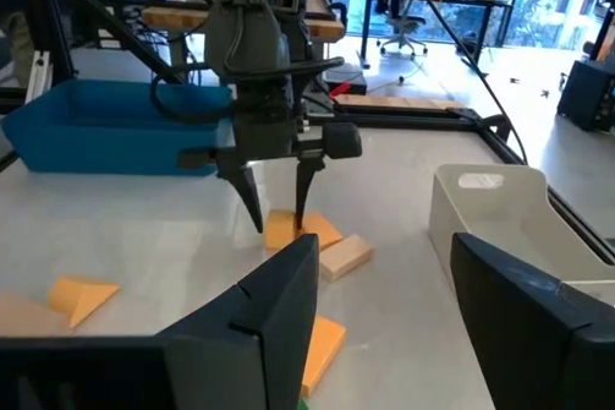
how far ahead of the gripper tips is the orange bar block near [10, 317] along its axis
14.4 cm
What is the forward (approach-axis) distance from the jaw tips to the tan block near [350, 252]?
27.4 cm
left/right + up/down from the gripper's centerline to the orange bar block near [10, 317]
left: 26.7 cm; down: 13.7 cm
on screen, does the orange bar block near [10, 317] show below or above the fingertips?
below
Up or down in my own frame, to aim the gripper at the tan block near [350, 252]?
down
